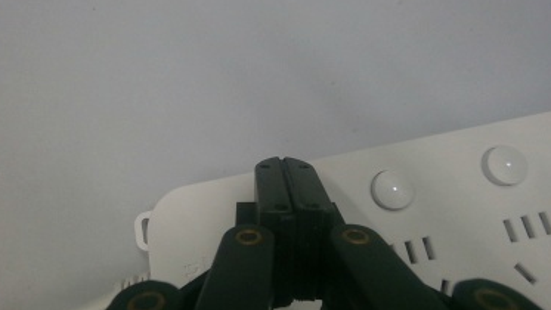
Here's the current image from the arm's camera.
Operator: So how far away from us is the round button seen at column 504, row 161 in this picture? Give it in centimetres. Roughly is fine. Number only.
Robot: 11
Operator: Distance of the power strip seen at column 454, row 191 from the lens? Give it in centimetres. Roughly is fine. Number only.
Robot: 11
